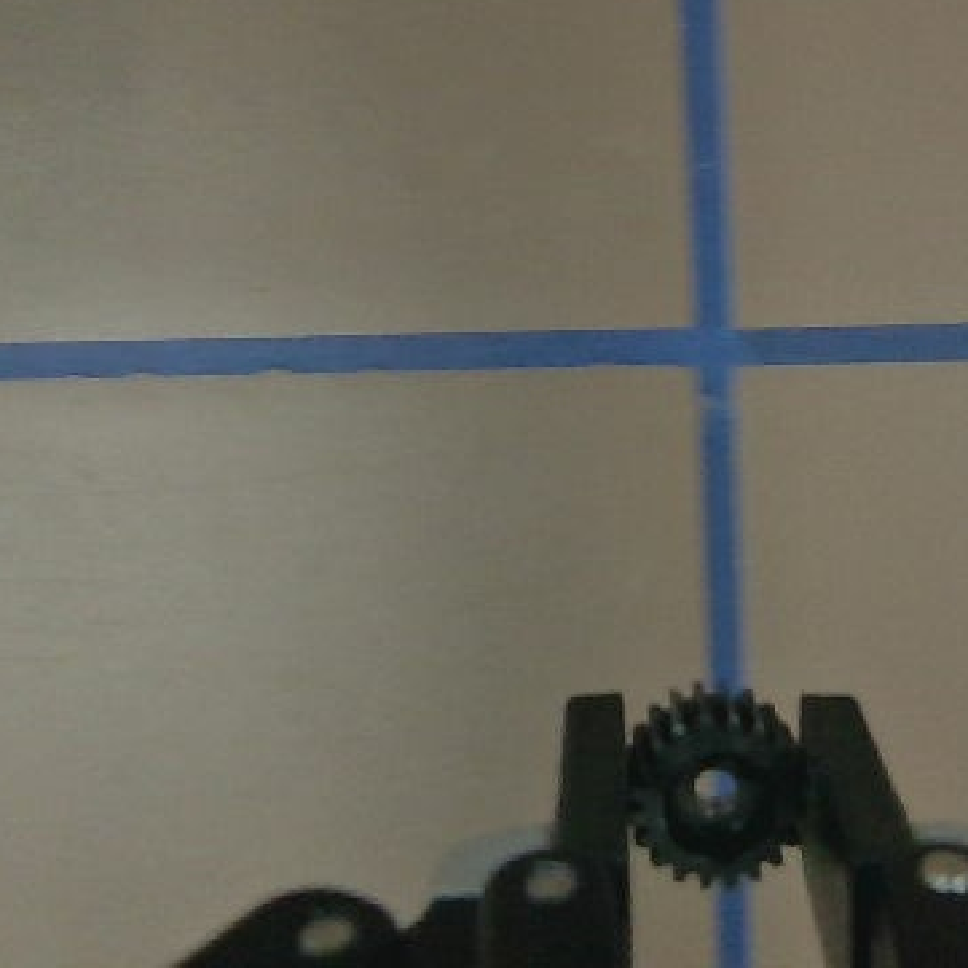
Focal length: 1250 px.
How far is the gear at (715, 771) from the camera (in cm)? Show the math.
Real size ≈ 2.0 cm
Edges: (715, 693), (715, 880)
Apparent size = 880 - 693 = 187 px
Distance from the camera = focal length * real size / apparent size = 1250 * 2.0 / 187 = 13.4 cm
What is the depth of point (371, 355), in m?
0.330
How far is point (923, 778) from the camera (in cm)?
35.2
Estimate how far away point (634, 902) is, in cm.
11.0
